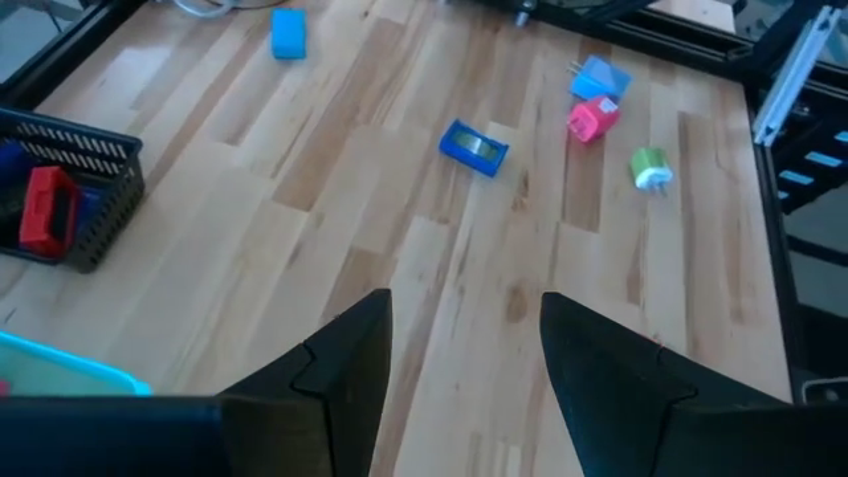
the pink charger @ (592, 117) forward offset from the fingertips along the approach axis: 37 centimetres
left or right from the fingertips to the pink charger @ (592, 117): Right
